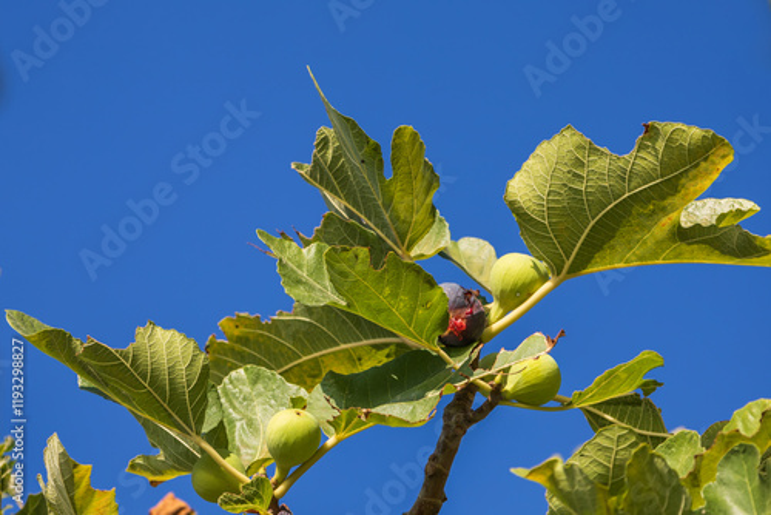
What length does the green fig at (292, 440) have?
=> 1.9 in
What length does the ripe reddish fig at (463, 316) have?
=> 1.6 in
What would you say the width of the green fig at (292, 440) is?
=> 1.4 in
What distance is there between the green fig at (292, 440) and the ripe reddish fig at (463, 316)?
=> 5.8 in
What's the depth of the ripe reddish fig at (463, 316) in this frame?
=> 34.6 in
